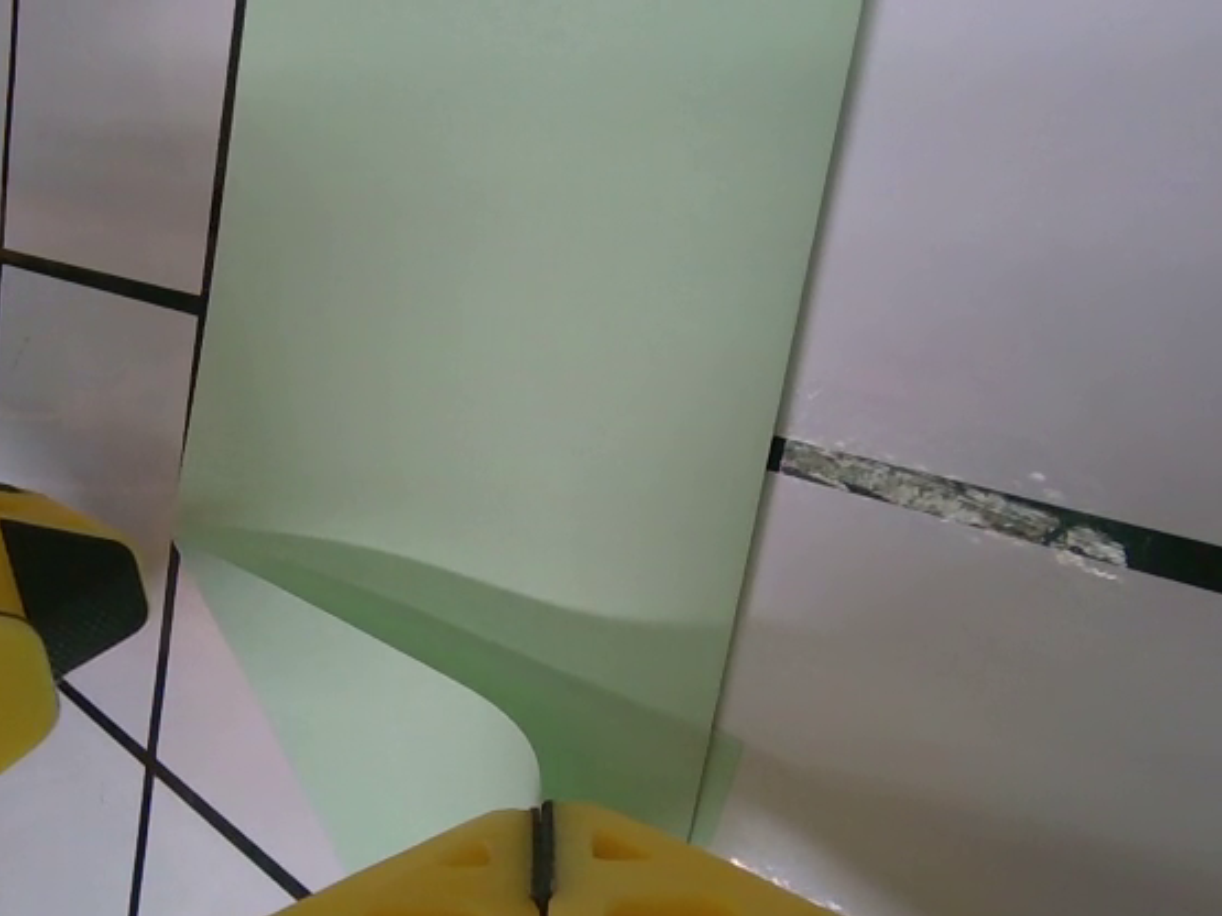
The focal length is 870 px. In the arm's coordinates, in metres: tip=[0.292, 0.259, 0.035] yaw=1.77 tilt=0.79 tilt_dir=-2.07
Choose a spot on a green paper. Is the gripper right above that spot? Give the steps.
Green paper: at (514, 243)
Going straight down, the gripper lands at: (661, 802)
Offset right in the picture ≈ -0.019 m
Offset up in the picture ≈ 0.076 m
Picture right, in the arm's axes = (cos(yaw), sin(yaw)) = (cos(1.77), sin(1.77)) = (-0.198, 0.980)
Picture up, in the arm's axes = (-sin(yaw), cos(yaw)) = (-0.980, -0.198)
Move = offset right × picture right + offset up × picture up = -0.019 × (-0.198, 0.980) + 0.076 × (-0.980, -0.198) = (-0.071, -0.034) m
New position = tip + move = (0.292, 0.259) + (-0.071, -0.034) = (0.221, 0.225) m
Length of the move = √((-0.071)² + (-0.034)²) = 0.079 m
Lined up (within 0.02 m)? 0.079 ≥ 0.02, so no
